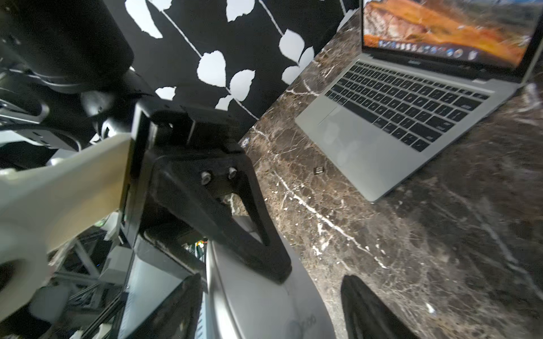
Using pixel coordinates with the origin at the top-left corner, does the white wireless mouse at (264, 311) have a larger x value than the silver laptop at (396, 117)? no
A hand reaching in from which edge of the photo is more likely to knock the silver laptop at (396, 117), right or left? right
